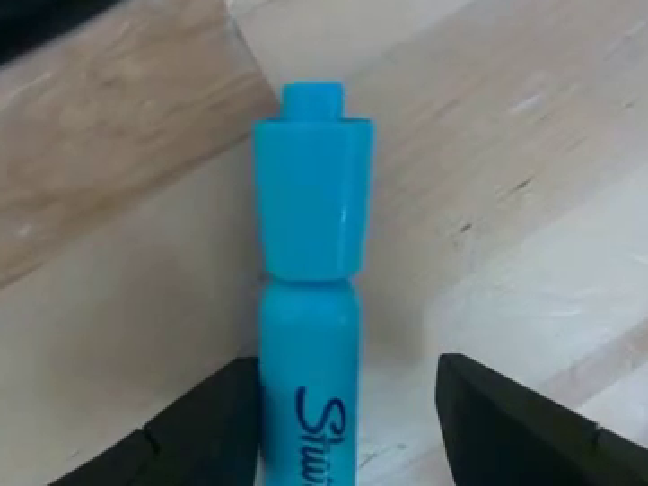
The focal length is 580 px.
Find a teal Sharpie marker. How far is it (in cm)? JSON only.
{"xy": [311, 316], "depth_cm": 8.8}
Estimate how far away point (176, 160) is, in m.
0.094
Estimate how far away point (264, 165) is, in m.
0.086
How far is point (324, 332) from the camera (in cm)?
8.9
